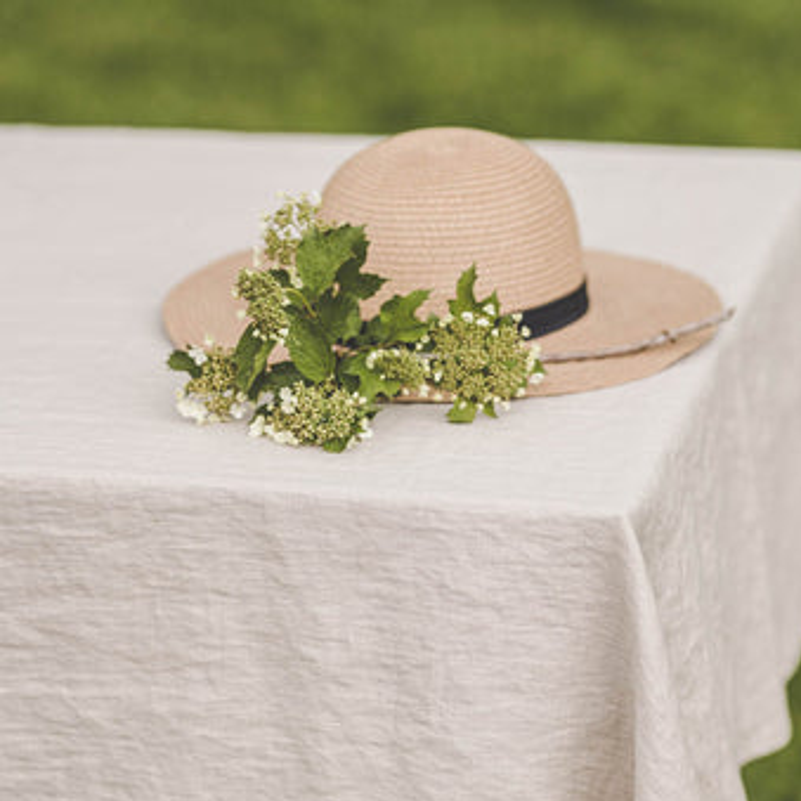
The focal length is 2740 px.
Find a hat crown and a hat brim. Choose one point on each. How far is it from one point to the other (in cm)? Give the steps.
Hat crown: at (461, 216), depth ≈ 173.2 cm
Hat brim: at (594, 336), depth ≈ 180.4 cm
Difference in the image plane ≈ 10.8 cm
Depth difference = 180.4 - 173.2 = 7.2 cm
Straight-line distance = √(difference in the image plane² + depth difference²) = √(10.8² + 7.2²) = 13.0 cm
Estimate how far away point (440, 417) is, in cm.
169.9
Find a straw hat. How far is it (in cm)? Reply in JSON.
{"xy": [509, 251], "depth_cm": 174.5}
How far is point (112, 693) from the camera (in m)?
1.651
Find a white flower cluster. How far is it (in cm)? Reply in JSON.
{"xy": [313, 417], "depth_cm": 162.2}
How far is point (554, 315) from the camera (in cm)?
178.6
